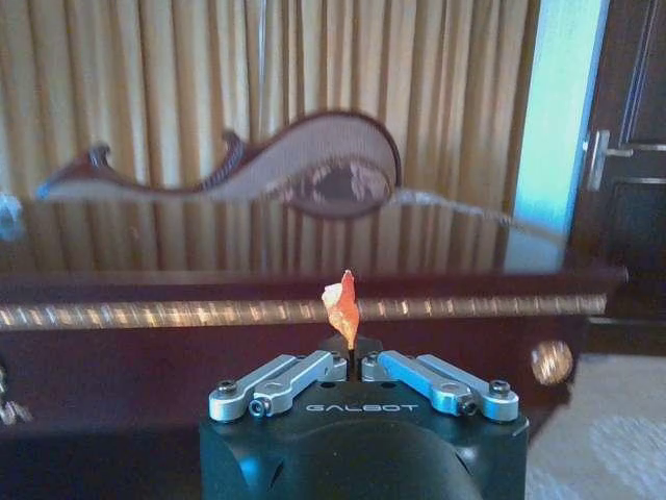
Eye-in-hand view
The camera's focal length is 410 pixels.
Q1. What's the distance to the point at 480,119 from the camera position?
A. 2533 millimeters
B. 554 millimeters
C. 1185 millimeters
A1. A

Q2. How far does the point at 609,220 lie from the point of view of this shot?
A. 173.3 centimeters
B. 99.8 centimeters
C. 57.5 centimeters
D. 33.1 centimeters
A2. A

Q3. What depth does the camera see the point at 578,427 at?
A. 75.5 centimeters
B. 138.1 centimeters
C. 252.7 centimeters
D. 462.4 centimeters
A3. B

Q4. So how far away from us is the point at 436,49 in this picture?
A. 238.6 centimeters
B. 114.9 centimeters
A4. A

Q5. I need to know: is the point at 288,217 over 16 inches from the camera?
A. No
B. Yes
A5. B

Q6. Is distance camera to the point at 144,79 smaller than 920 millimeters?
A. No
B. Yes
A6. A

